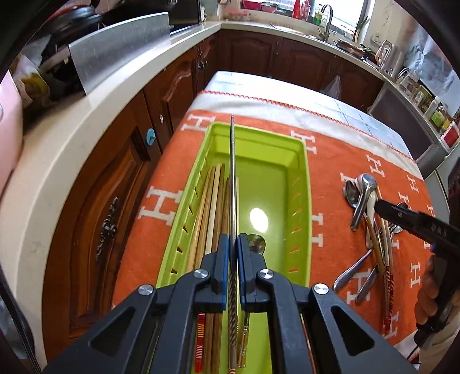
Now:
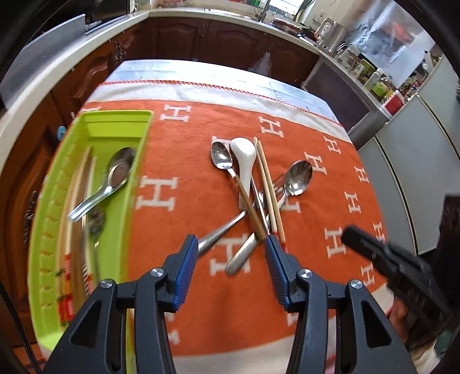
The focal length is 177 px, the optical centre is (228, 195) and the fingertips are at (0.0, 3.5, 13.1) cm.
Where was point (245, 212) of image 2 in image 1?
[371, 249]
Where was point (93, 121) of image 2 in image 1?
[223, 134]
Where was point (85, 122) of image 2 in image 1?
[214, 134]
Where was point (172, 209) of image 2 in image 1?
[321, 245]
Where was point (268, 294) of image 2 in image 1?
[377, 318]
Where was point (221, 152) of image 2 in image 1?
[352, 191]
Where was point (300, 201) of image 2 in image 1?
[399, 238]
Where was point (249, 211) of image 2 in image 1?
[374, 247]
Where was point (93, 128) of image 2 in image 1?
[220, 142]
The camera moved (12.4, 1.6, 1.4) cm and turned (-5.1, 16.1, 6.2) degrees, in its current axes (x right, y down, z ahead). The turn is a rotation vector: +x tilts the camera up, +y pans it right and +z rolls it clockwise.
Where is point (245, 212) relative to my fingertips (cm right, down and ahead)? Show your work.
In image 1: (371, 249)
Lens distortion: too large to triangulate
Depth ≈ 21.4 cm
Right of the camera = (x − centre x) × depth ÷ focal length = (245 − 228) × 21.4 ÷ 177 = 2.1 cm
Down from the camera = (y − centre y) × depth ÷ focal length = (212 − 195) × 21.4 ÷ 177 = 2.1 cm
From the fingertips = (right, down, depth) − fingertips = (2.1, 2.1, 21.4) − (0.0, 3.5, 13.1) = (2.1, -1.4, 8.3) cm
Would the fingertips close on that exact spot? no
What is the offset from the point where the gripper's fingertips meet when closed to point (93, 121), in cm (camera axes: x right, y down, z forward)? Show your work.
In image 1: (223, 134)
Lens distortion: too large to triangulate
Depth ≈ 18.0 cm
Right of the camera ≈ -19.1 cm
Down from the camera ≈ -10.5 cm
From the fingertips = (right, down, depth) − fingertips = (-19.1, -10.5, 18.0) − (0.0, 3.5, 13.1) = (-19.1, -14.0, 4.9) cm
Would the fingertips close on that exact spot? no
